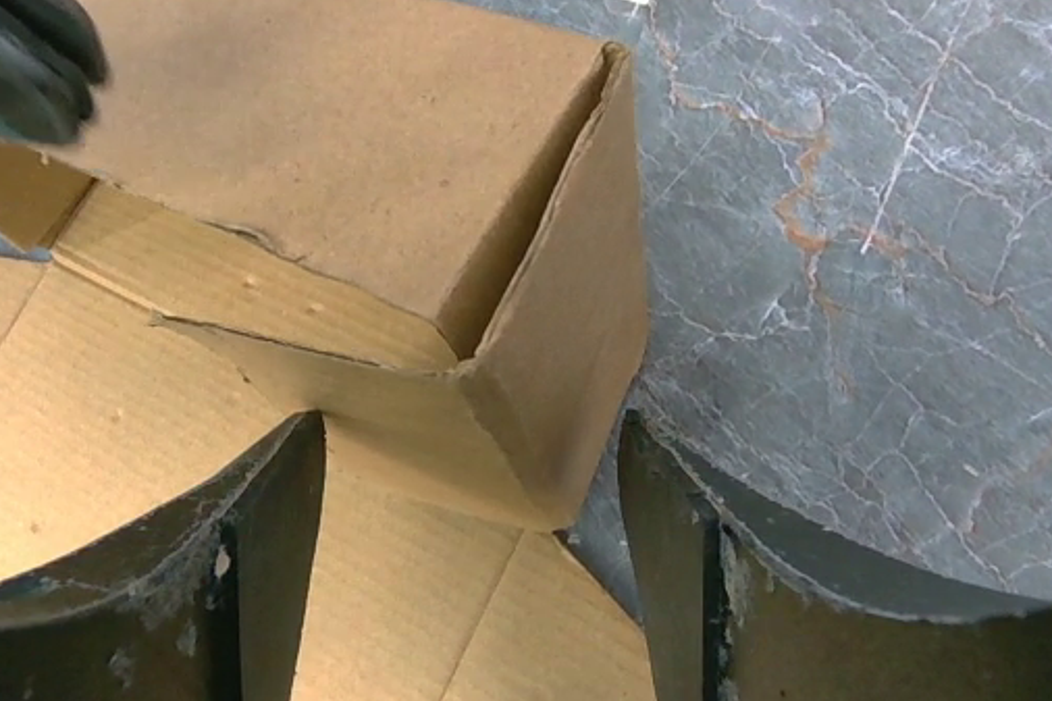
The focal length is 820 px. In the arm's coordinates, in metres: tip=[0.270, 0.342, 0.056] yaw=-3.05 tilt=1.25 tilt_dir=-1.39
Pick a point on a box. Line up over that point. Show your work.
Box: pixel (362, 209)
Going straight down, the gripper lands at: (468, 435)
Error right in the picture ≈ -0.001 m
Error up in the picture ≈ 0.019 m
Picture right, in the arm's axes = (cos(yaw), sin(yaw)) = (cos(-3.05), sin(-3.05)) = (-0.996, -0.091)
Picture up, in the arm's axes = (-sin(yaw), cos(yaw)) = (0.091, -0.996)
Move = error right * picture right + error up * picture up = -0.001 * (-0.996, -0.091) + 0.019 * (0.091, -0.996) = (0.003, -0.019) m
New position = tip + move = (0.270, 0.342) + (0.003, -0.019) = (0.273, 0.323) m
Distance to move = sqrt(0.003^2 + (-0.019)^2) = 0.019 m
Lined up before the move (within 0.02 m)? 0.019 < 0.02, so yes
